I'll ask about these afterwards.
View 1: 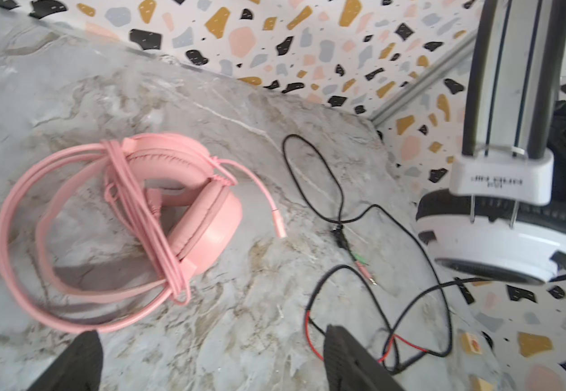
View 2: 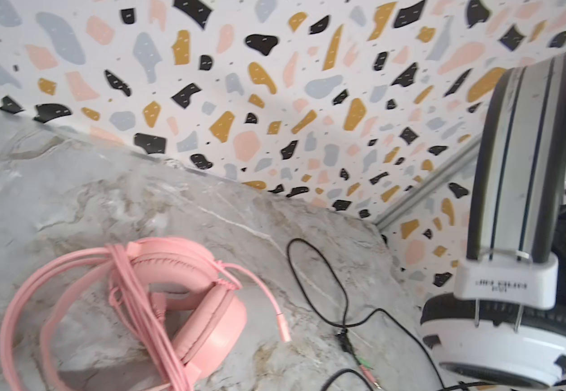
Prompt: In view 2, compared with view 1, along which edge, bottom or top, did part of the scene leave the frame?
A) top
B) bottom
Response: B

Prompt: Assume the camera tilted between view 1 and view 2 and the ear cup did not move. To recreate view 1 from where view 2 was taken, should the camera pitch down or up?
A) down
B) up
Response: A

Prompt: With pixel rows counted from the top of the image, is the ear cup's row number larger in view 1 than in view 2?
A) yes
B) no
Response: B

